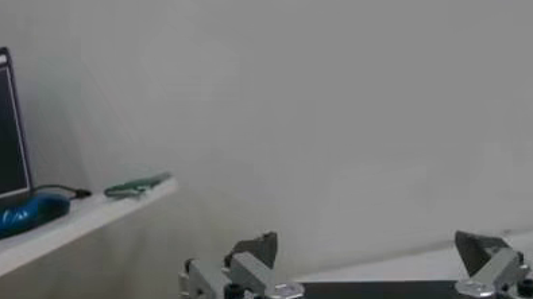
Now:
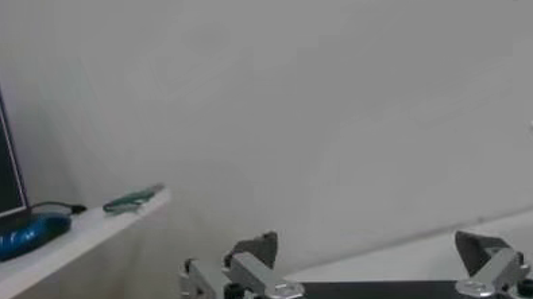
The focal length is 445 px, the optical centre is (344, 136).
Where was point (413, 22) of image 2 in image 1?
[445, 15]
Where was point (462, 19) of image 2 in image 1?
[497, 15]
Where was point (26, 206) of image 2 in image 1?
[29, 188]
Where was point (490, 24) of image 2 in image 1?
[528, 22]
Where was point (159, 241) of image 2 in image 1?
[164, 234]
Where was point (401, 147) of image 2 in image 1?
[424, 149]
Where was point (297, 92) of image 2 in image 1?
[317, 84]
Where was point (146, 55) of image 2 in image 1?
[163, 39]
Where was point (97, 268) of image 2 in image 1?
[99, 258]
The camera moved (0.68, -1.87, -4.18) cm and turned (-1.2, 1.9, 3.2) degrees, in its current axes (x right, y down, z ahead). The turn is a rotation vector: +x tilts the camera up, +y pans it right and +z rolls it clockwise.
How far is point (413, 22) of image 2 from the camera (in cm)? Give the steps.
Same point in image 1: (445, 15)
Lens distortion: small
With the camera's turn undone = (445, 15) rotated by (1.2, -1.9, -3.2) degrees = (423, 1)
Shift in y = 1 - 22 = -21 px
Pixels from centre = 1 - 136 = -135 px
Depth = (focal length * move down - pixels from centre * move ahead) / shift = (445 * (-1.87) - (-135) * (-4.18)) / (-21) = (-832.15 - 564.3) / (-21) = -1396.45 / (-21) = 66.5 cm
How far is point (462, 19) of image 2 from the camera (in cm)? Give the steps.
Same point in image 1: (497, 15)
Lens distortion: small
With the camera's turn undone = (497, 15) rotated by (1.2, -1.9, -3.2) degrees = (474, -2)
Shift in y = -2 - 19 = -21 px
Pixels from centre = -2 - 136 = -138 px
Depth = (focal length * move down - pixels from centre * move ahead) / shift = (445 * (-1.87) - (-138) * (-4.18)) / (-21) = (-832.15 - 576.84) / (-21) = -1408.99 / (-21) = 67.1 cm
